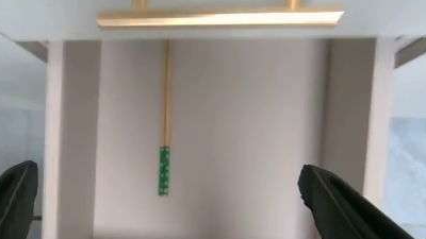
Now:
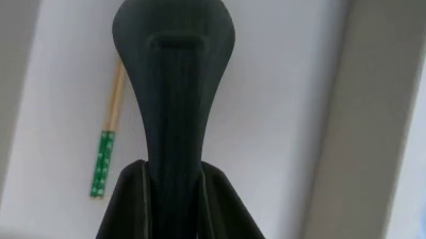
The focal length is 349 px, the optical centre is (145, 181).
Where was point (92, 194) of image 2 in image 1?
[160, 193]
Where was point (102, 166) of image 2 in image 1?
[164, 172]
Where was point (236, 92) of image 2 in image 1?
[256, 104]
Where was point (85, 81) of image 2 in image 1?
[143, 113]
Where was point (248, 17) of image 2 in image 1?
[256, 46]
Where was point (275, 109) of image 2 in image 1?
[286, 112]
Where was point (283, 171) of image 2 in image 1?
[299, 156]
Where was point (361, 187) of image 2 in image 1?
[350, 165]
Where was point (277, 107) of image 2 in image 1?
[288, 110]
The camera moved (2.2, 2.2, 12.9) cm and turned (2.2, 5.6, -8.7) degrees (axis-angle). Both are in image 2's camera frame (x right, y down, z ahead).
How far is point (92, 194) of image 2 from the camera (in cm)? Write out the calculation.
Same point in image 1: (160, 193)
Lens distortion: small
Corrected for the turn = (160, 193) rotated by (-2.2, -5.6, 8.7) degrees = (123, 206)
Shift in x = 123 - 92 = 31 px
Pixels from centre = 123 - 145 = -22 px
Depth = (focal length * move right - pixels from centre * move ahead) / shift = (349 * 2.2 - (-22) * 12.9) / 31 = (767.8 - (-283.8)) / 31 = 1051.6 / 31 = 33.9 cm
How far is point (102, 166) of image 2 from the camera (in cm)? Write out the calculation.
Same point in image 1: (164, 172)
Lens distortion: small
Corrected for the turn = (164, 172) rotated by (-2.2, -5.6, 8.7) degrees = (130, 186)
Shift in x = 130 - 102 = 28 px
Pixels from centre = 130 - 145 = -15 px
Depth = (focal length * move right - pixels from centre * move ahead) / shift = (349 * 2.2 - (-15) * 12.9) / 28 = (767.8 - (-193.5)) / 28 = 961.3 / 28 = 34.3 cm
